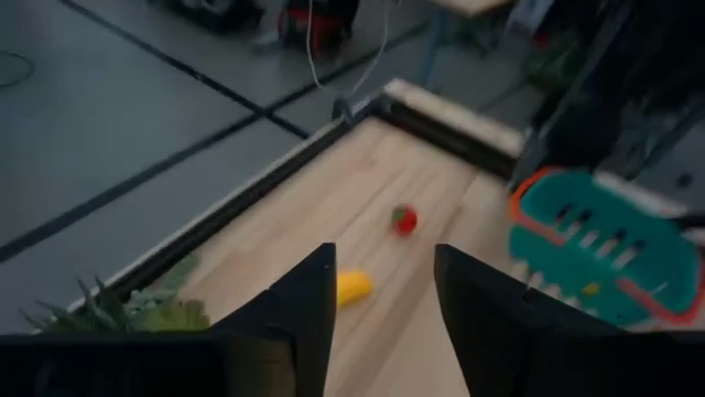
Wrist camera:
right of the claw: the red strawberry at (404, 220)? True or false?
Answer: true
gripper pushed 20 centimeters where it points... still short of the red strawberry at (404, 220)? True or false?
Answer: true
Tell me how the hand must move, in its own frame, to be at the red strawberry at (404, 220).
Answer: 6.1 centimeters right, then 14.8 centimeters down, then 38.7 centimeters forward
